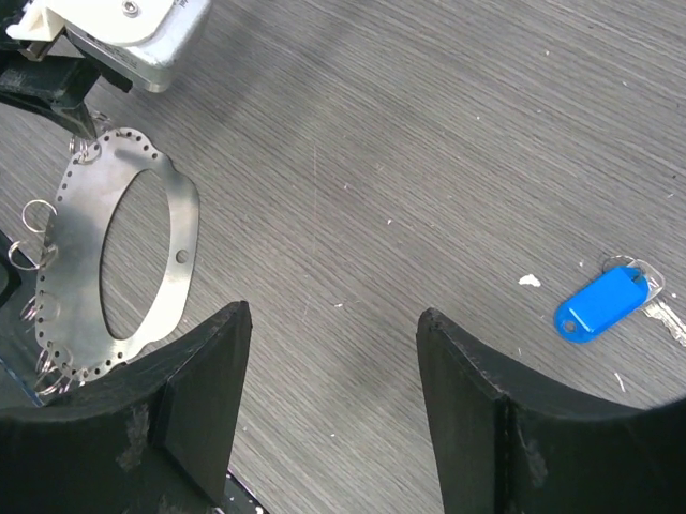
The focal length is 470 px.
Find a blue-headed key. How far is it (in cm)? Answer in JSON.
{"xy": [612, 297], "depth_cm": 23.0}
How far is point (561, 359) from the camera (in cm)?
23.7
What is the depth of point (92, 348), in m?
0.30
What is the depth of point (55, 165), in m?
0.34
